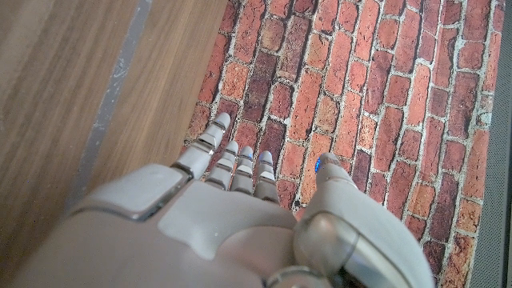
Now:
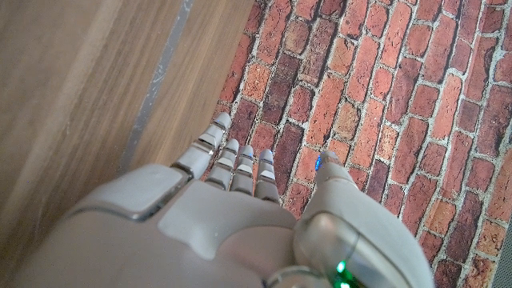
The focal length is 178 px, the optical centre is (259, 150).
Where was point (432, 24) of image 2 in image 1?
[398, 18]
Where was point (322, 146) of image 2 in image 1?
[305, 140]
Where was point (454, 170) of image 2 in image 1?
[430, 153]
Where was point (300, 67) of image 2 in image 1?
[278, 64]
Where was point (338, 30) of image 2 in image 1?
[312, 27]
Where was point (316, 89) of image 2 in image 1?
[295, 84]
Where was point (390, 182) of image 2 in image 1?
[372, 170]
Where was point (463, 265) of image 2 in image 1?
[446, 244]
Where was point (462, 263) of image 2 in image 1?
[445, 242]
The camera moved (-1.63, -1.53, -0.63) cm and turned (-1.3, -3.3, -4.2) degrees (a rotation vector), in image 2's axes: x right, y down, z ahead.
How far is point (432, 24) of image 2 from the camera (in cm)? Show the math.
In image 1: (398, 18)
Lens distortion: small, but non-square pixels can throw off triangulation
Depth by eye ≈ 51.4 cm
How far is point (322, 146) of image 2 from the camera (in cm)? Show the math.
In image 1: (305, 140)
Lens distortion: small
Without the rotation = (305, 140) rotated by (1.3, 3.3, 4.2) degrees = (317, 140)
Shift in y = 140 − 146 = -6 px, too small to triangulate
Depth by eye ≈ 48.8 cm
